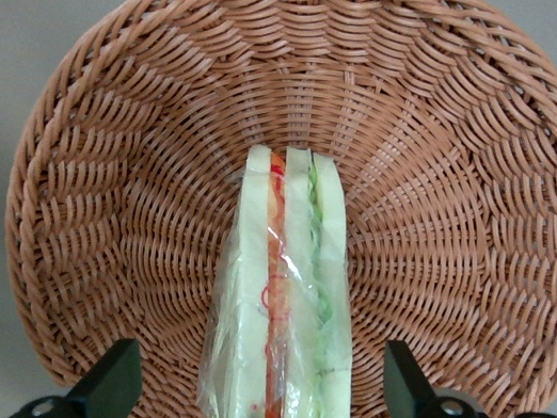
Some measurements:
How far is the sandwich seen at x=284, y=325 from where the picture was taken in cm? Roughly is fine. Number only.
16
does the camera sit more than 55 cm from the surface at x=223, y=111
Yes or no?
No
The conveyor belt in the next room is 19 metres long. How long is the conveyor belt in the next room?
The conveyor belt in the next room is 19 metres long.
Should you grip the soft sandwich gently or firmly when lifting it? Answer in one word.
Gently
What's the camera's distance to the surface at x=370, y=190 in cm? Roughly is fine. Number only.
23
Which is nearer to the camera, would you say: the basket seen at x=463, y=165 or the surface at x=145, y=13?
surface at x=145, y=13
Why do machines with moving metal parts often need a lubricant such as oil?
Lubricant reduces friction between the moving parts, so they wear less and stay cooler.
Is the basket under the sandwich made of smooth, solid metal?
No, it's woven.
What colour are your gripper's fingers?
Black, or very dark
